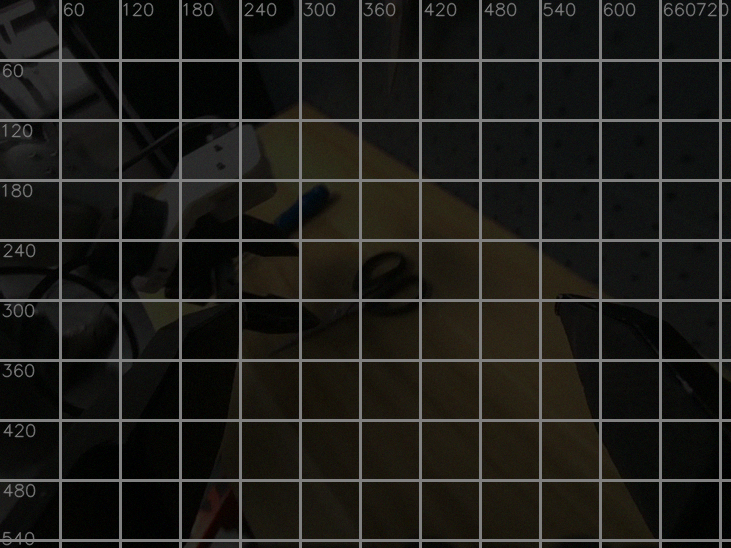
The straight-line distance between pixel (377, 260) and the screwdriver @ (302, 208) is 102 mm.
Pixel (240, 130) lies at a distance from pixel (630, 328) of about 249 mm.
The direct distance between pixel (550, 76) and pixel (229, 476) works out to 321 mm.
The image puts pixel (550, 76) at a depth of 253 mm.
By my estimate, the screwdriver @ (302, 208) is 444 mm from the camera.
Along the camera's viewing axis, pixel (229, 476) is 307 mm out.
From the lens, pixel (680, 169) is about 225 mm away.
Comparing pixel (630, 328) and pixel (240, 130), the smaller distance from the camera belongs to pixel (630, 328).
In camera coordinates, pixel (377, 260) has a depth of 394 mm.
